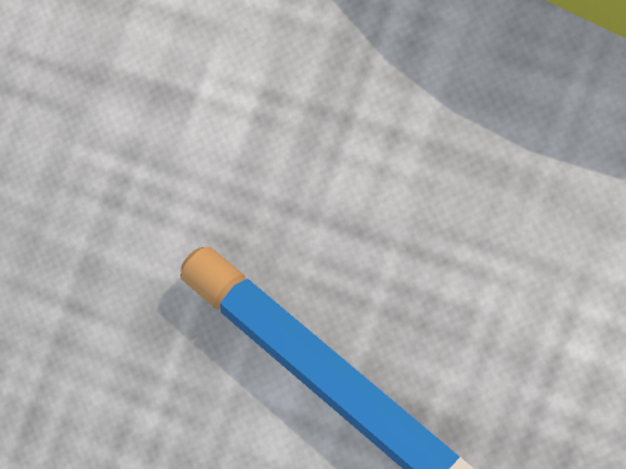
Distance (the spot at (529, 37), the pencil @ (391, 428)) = 6.6 centimetres.
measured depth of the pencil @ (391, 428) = 14.6 centimetres.
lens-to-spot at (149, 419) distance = 16.5 centimetres.
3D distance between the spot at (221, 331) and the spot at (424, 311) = 3.5 centimetres.
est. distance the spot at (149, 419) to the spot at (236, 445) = 1.6 centimetres.
